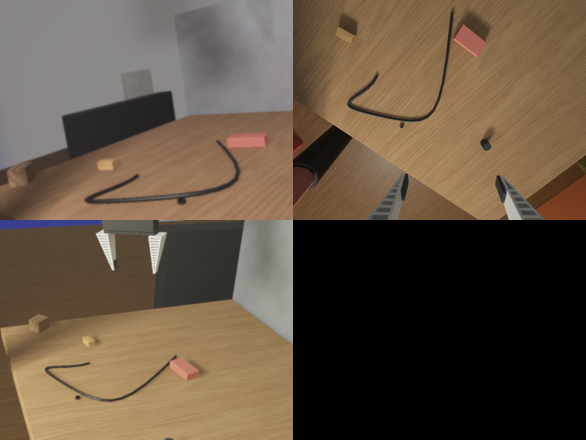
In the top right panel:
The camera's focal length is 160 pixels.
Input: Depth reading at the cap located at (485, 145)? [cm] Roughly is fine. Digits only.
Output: 45
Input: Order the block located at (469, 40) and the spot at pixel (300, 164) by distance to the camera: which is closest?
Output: block located at (469, 40)
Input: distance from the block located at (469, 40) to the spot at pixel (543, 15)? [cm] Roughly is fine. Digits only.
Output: 18
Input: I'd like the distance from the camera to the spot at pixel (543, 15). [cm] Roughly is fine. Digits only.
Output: 37
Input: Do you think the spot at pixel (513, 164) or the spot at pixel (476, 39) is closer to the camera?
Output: spot at pixel (476, 39)
